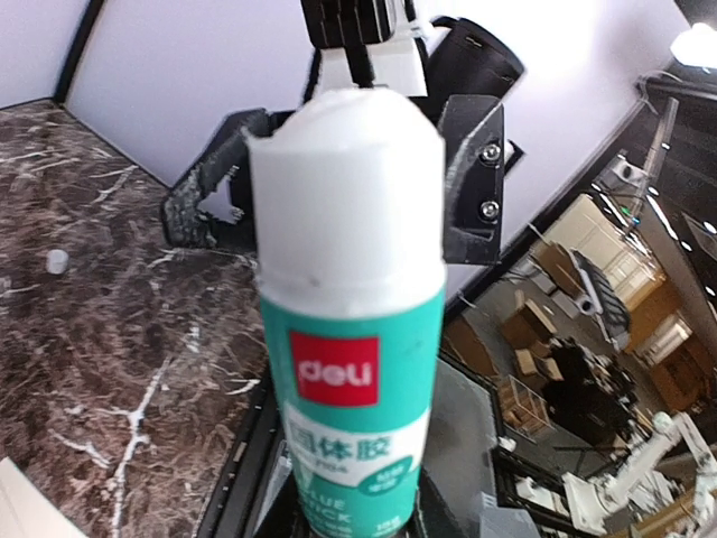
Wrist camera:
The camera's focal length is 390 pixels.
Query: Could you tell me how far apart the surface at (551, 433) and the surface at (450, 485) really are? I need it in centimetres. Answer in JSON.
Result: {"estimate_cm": 290.4}
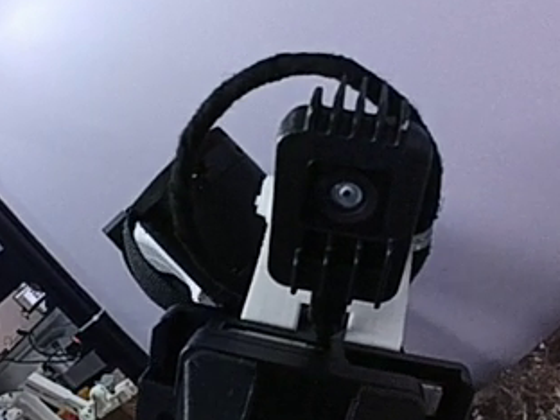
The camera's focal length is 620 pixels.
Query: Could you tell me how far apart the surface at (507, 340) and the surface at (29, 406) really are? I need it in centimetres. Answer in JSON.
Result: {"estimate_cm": 99.6}
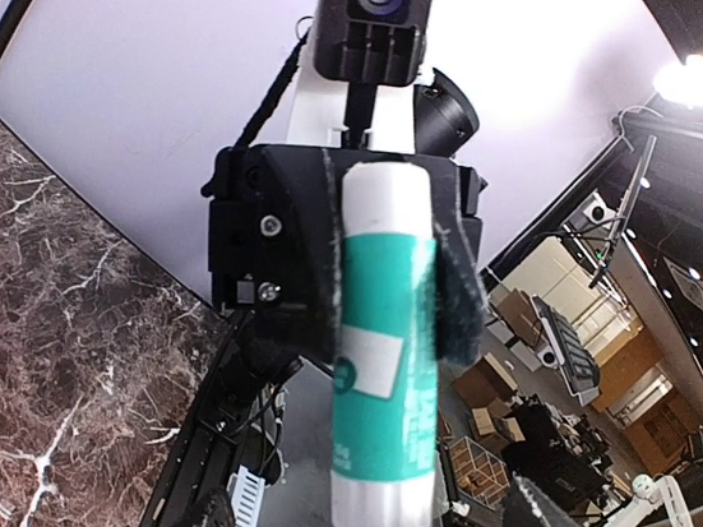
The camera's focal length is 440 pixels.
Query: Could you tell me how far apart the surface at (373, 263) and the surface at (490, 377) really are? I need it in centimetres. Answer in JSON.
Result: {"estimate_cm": 380.0}
